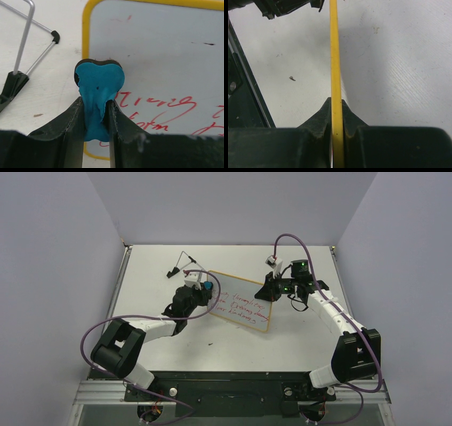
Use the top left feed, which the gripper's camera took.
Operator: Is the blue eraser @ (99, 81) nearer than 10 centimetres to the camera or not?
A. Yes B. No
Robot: B.
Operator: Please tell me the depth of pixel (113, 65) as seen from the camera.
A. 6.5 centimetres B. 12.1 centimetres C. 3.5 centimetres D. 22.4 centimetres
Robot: B.
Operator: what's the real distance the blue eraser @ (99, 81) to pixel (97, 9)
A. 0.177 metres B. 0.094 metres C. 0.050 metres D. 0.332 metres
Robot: C.
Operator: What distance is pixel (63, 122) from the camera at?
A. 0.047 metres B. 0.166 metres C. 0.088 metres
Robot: C.
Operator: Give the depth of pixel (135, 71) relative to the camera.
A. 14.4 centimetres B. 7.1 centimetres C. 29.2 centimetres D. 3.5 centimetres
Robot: A.
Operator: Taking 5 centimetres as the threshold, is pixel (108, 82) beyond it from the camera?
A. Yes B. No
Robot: A.
